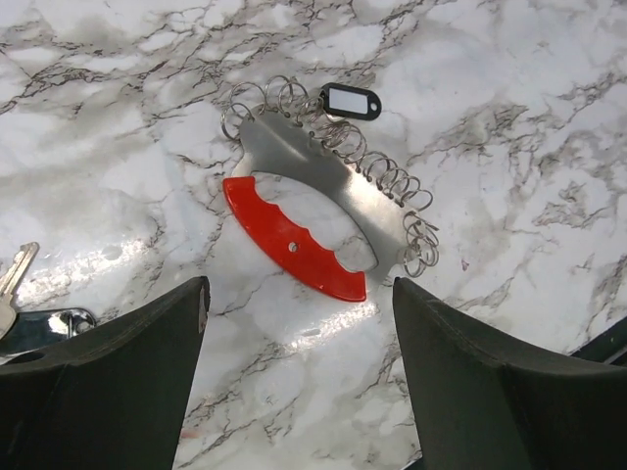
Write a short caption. A red-handled tool edged with wire loops rests on a marbled surface.
From where this photo was taken, how far away is the spot at pixel <19, 63>? 8.2 inches.
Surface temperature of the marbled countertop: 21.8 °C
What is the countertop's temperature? The countertop's surface temperature is 21.8 °C.
Depth check: is the spot at pixel <26, 334> in front of the black tag @ <350, 101> from the camera's point of view? Return a boolean. True
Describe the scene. A metal tool with a red handle and a row of wire coils along its edge lies on a grey and white marbled surface, with a small black tag beside it. A key and a black object are partly visible at the left. Two dark gripper fingers reach in from the bottom of the view.
depth check: the spot at pixel <58, 340> beyond the spot at pixel <434, 375>? Return a boolean. True
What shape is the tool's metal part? It is a curved, crescent-like plate.
The spot at pixel <480, 313>: less than 9 inches from camera? Return a boolean. False
